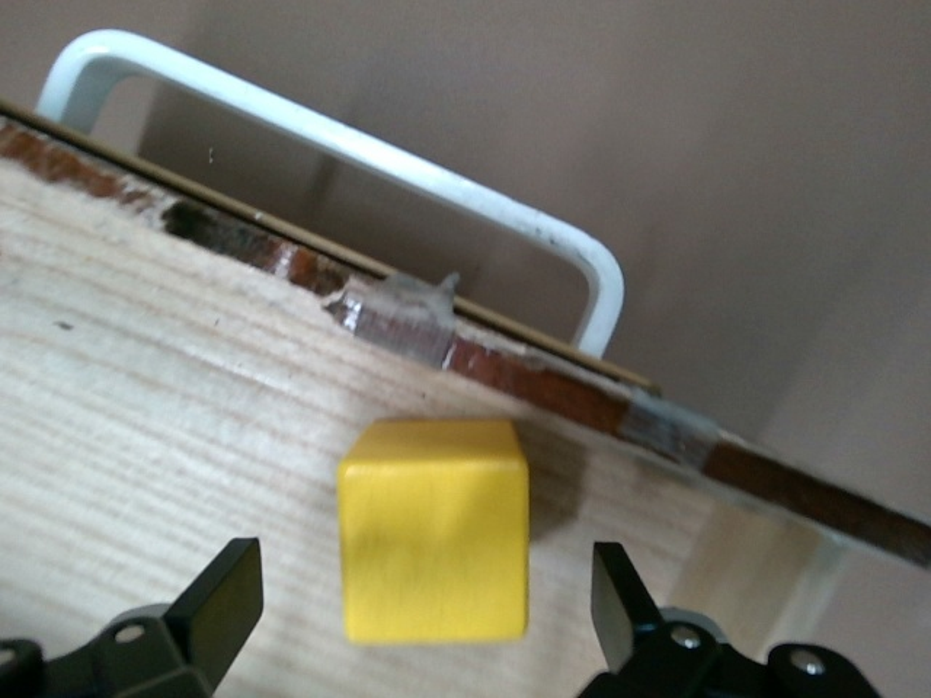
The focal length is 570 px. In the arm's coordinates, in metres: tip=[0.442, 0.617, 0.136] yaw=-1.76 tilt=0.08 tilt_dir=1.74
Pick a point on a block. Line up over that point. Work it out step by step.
Block: pixel (434, 550)
Going straight down, the gripper lands at: (432, 556)
Gap right in the picture ≈ 0.003 m
Gap up in the picture ≈ 0.011 m
Picture right, in the arm's axes = (cos(yaw), sin(yaw)) = (cos(-1.76), sin(-1.76)) = (-0.188, -0.982)
Picture up, in the arm's axes = (-sin(yaw), cos(yaw)) = (0.982, -0.188)
Move = gap right × picture right + gap up × picture up = 0.003 × (-0.188, -0.982) + 0.011 × (0.982, -0.188) = (0.010, -0.005) m
Target = tip + move = (0.442, 0.617) + (0.010, -0.005) = (0.452, 0.612) m
Length of the move = √(0.010² + (-0.005)²) = 0.011 m
Lined up before moving (within 0.02 m)? 0.011 < 0.02, so yes
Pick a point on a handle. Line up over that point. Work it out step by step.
Handle: pixel (365, 146)
Going straight down, the gripper lands at: (432, 556)
Gap right in the picture ≈ -0.016 m
Gap up in the picture ≈ 0.115 m
Picture right, in the arm's axes = (cos(yaw), sin(yaw)) = (cos(-1.76), sin(-1.76)) = (-0.188, -0.982)
Picture up, in the arm's axes = (-sin(yaw), cos(yaw)) = (0.982, -0.188)
Move = gap right × picture right + gap up × picture up = -0.016 × (-0.188, -0.982) + 0.115 × (0.982, -0.188) = (0.116, -0.006) m
Target = tip + move = (0.442, 0.617) + (0.116, -0.006) = (0.558, 0.611) m
Length of the move = √(0.116² + (-0.006)²) = 0.116 m
Lined up before moving (within 0.02 m)? 0.116 ≥ 0.02, so no
